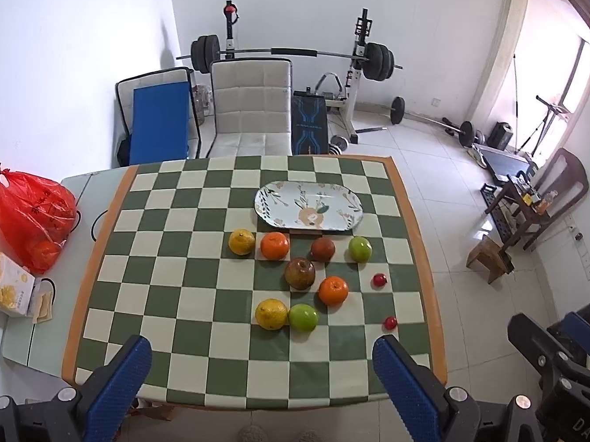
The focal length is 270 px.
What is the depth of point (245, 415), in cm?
102.9
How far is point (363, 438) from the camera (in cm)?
94.9
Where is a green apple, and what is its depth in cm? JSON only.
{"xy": [303, 317], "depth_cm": 50.1}
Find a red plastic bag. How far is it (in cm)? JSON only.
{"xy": [34, 210], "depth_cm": 52.4}
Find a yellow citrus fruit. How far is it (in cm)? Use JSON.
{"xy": [271, 313], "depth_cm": 49.7}
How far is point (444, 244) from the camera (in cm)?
147.1
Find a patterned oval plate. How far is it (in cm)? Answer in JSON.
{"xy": [284, 204], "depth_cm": 67.6}
